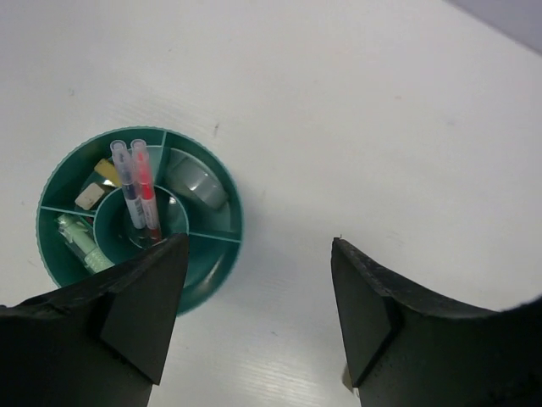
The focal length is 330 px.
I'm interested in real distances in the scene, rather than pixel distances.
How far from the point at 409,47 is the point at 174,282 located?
0.414 m

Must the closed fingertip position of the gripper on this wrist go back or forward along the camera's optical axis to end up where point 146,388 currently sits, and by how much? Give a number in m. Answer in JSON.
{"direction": "back", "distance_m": 0.046}

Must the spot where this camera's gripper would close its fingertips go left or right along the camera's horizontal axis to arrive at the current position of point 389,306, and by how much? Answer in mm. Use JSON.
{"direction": "right", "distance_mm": 33}

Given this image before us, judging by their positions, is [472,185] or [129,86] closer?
[129,86]

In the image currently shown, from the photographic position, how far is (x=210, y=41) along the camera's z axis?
1.154ft

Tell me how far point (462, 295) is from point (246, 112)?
0.359m

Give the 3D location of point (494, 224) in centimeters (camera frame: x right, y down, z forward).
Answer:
(29.8, 2.4, 44.0)

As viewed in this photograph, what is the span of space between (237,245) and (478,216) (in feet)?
1.118

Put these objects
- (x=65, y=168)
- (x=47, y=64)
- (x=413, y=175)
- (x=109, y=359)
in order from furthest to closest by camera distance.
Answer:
(x=413, y=175), (x=47, y=64), (x=65, y=168), (x=109, y=359)

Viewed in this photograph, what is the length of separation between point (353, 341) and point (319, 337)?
0.297m

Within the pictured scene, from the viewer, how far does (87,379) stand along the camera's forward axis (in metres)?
0.073

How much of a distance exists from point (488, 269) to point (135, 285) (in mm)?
478

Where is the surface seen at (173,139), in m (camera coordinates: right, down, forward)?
(-0.076, -0.052, 0.258)

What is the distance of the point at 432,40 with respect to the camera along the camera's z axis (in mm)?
415

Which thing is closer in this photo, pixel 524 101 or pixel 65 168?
pixel 65 168

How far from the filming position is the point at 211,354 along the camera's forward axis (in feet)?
1.164

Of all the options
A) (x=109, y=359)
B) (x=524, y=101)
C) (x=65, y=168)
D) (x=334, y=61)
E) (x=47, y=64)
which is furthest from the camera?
(x=524, y=101)

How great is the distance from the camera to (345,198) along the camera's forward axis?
39.0cm

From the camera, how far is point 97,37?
32.6cm

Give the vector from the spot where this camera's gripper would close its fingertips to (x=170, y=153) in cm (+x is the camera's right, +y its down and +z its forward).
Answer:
(-7.5, -6.0, 12.0)

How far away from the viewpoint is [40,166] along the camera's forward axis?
1.035ft

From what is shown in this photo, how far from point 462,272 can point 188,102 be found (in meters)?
0.396

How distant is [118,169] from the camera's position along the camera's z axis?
0.635 ft

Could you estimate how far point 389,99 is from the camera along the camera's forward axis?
0.402m

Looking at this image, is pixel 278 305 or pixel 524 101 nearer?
pixel 278 305

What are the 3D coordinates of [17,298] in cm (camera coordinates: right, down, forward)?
(-24.1, 8.8, 31.2)

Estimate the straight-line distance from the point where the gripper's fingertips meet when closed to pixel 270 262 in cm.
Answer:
22.5
